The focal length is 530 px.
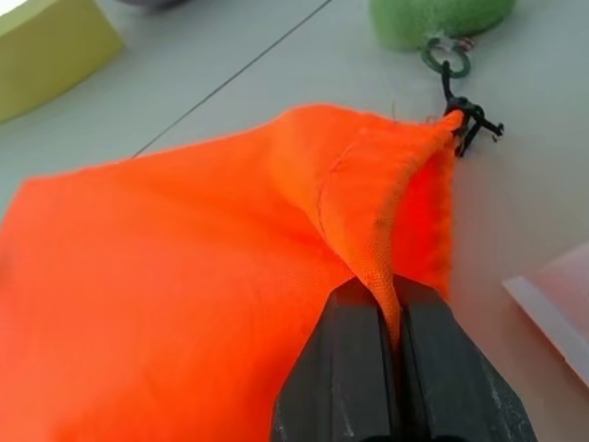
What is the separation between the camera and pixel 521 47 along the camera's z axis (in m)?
0.217

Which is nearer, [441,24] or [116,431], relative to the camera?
[116,431]

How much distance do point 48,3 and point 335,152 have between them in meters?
0.313

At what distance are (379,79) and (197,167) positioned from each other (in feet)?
0.334

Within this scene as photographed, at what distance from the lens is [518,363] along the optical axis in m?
0.129

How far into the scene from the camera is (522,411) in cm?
6.3

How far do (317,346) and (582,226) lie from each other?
4.41 inches

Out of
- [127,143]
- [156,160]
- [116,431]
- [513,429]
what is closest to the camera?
[513,429]

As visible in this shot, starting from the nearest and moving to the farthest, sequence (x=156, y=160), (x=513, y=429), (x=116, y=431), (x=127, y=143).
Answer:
1. (x=513, y=429)
2. (x=116, y=431)
3. (x=156, y=160)
4. (x=127, y=143)

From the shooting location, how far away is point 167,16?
0.414 metres

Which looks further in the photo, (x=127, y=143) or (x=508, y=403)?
(x=127, y=143)

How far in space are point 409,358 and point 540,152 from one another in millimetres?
131

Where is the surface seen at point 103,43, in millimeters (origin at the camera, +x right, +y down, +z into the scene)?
(-135, -126, 389)

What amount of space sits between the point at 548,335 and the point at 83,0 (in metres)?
0.365

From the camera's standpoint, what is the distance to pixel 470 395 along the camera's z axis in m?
0.064

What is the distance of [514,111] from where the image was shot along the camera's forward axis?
193mm

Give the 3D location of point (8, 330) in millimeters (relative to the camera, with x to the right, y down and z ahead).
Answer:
(-99, 38, 187)

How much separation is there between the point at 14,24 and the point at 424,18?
0.275 metres

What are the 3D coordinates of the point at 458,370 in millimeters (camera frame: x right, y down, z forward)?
(22, 20, 67)

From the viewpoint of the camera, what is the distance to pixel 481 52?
22.5 centimetres

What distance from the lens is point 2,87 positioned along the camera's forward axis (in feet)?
1.253

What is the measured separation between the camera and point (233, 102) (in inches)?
11.11

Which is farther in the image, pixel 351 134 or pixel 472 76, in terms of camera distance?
pixel 472 76
